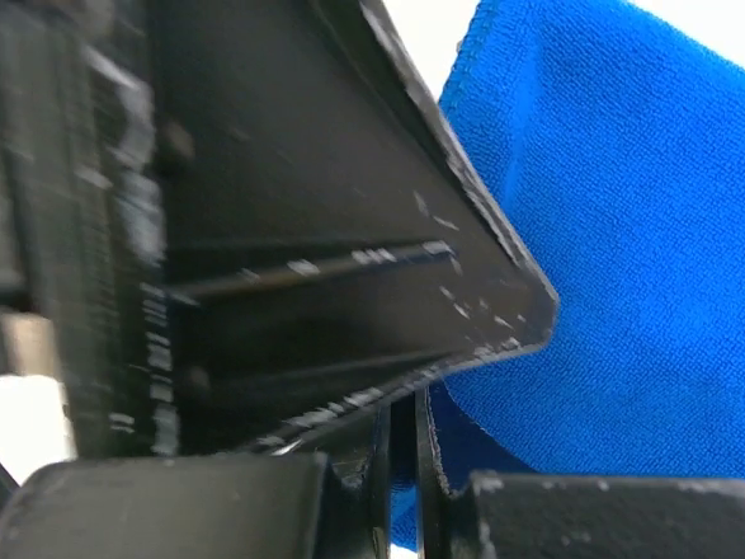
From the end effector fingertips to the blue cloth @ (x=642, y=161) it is 9 centimetres.
